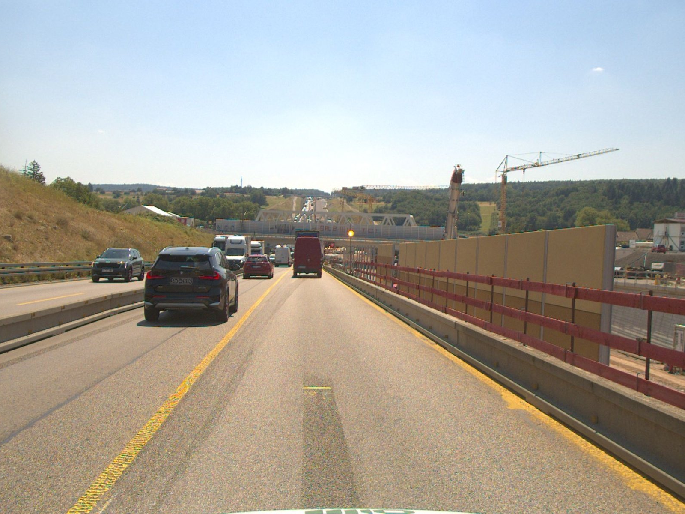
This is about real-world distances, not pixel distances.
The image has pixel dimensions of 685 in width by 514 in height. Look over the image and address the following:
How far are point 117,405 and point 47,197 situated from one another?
214 feet

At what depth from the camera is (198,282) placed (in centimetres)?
1427

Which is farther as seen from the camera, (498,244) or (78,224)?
(78,224)

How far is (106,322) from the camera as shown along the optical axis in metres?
14.9

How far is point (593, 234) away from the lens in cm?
2116

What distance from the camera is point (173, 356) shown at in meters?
10.2

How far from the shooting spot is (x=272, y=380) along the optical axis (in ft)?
27.5

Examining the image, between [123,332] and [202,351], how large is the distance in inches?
128

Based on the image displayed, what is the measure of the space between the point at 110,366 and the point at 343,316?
8.97 meters

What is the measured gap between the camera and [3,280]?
95.2 ft

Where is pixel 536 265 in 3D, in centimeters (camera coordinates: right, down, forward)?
(729, 29, 2620)

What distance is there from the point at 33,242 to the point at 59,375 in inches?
1680

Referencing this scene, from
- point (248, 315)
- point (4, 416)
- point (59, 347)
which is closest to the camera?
point (4, 416)

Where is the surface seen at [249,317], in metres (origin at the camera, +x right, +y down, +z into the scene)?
(-2.25, 1.39, 16.69)

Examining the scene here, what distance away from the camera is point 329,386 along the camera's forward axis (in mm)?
8244

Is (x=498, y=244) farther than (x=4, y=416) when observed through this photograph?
Yes

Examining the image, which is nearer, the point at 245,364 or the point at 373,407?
the point at 373,407

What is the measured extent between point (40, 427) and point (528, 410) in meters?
4.67

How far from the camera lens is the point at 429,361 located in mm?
10172

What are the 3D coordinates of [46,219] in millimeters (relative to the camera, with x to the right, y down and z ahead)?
(-24557, -2989, 56582)

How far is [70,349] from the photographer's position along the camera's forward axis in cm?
1079

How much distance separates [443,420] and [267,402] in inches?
71.8

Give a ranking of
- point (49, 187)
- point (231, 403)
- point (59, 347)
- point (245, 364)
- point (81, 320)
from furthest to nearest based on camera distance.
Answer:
point (49, 187), point (81, 320), point (59, 347), point (245, 364), point (231, 403)
